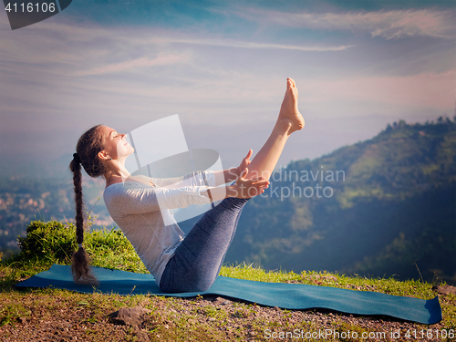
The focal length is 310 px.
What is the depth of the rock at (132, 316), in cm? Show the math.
Endpoints: (109, 316), (148, 316)
Actual size ≈ 24.8 cm
Size in pixels = 148 - 109 = 39 px
Depth = focal length * actual size / size in pixels = 310 * 24.8 / 39 = 197.1 cm
